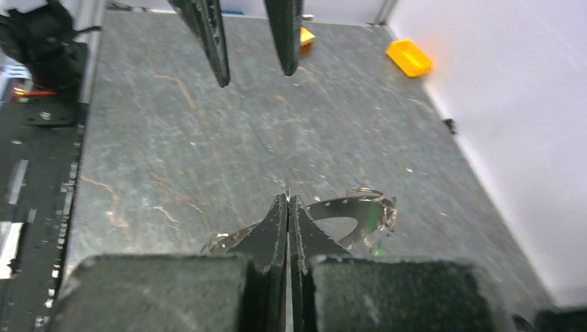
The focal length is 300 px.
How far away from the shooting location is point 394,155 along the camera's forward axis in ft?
1.913

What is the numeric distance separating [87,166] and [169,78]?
0.222 metres

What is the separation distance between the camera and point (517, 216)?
55.5cm

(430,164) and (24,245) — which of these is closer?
(24,245)

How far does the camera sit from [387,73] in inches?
28.52

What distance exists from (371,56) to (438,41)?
0.158 metres

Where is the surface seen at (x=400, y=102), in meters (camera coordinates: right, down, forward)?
(0.245, -0.147, 0.676)

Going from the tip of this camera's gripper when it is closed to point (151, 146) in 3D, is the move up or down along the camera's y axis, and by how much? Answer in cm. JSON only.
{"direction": "up", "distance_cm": 4.9}

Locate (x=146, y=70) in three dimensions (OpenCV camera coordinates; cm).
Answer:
(-27.7, -18.4, 56.6)

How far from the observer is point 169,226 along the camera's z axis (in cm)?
41.9

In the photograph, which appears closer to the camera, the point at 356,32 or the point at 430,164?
the point at 430,164

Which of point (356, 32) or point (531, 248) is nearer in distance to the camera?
point (531, 248)

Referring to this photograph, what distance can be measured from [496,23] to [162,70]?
65.4cm

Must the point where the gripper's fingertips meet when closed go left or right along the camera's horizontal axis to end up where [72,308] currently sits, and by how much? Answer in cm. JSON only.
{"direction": "left", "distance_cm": 2.1}

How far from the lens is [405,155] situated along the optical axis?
1.933ft

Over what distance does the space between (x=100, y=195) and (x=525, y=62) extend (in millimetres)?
735

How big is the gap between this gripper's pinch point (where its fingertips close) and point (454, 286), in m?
0.119

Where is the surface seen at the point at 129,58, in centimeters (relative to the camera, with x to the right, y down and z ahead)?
(-31.5, -21.0, 57.5)

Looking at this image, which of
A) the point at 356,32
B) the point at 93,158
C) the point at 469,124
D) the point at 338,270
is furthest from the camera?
the point at 356,32

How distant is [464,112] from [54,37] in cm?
75.9

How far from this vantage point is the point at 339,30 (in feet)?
2.565

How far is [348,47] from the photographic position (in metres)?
0.749

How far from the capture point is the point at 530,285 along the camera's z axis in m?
0.492

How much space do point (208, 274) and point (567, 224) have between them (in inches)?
25.68

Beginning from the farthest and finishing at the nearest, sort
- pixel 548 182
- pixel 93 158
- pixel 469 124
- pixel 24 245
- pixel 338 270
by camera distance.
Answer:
pixel 469 124
pixel 548 182
pixel 93 158
pixel 24 245
pixel 338 270

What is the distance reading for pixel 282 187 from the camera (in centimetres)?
49.1

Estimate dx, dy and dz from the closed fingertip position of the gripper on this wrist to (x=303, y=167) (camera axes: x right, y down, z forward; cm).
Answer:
(2.2, -1.5, 37.2)
